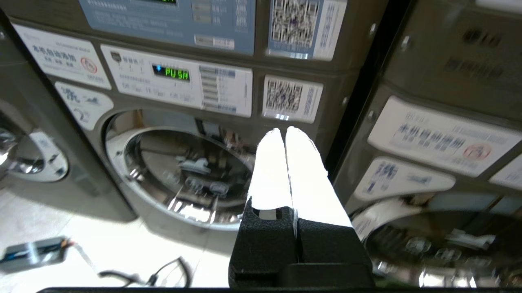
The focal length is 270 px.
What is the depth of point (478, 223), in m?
0.57
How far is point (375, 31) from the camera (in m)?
0.38
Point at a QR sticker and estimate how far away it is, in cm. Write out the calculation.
Location: (294, 15)
Edges: (272, 18), (315, 24)
Apparent span = sqrt((315 - 272)^2 + (24 - 18)^2) = 43 px
True span ≈ 6.1 cm
Depth = focal length * true span / apparent span = 270 * 6.1 / 43 = 38.3 cm
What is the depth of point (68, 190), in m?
1.09
